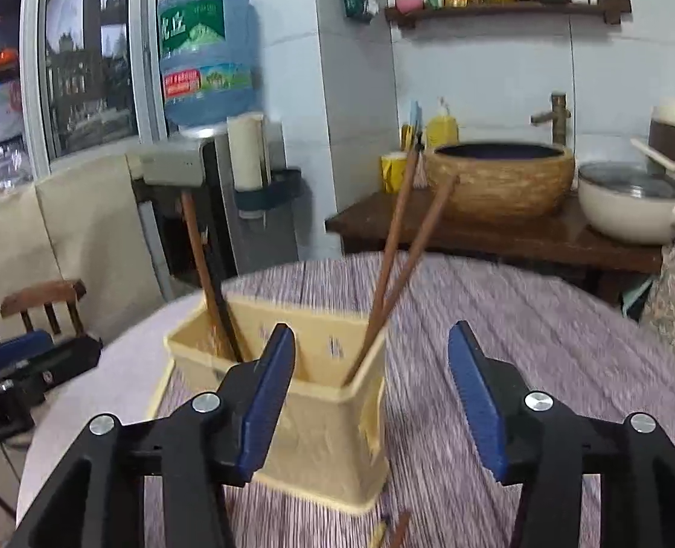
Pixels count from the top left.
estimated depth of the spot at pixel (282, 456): 24 centimeters
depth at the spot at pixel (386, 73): 106 centimeters
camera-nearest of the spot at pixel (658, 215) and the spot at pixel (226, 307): The spot at pixel (226, 307)
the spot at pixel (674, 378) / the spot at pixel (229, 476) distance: 45 centimeters
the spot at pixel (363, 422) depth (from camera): 21 centimeters
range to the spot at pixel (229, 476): 7 centimeters
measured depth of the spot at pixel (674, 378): 28 centimeters
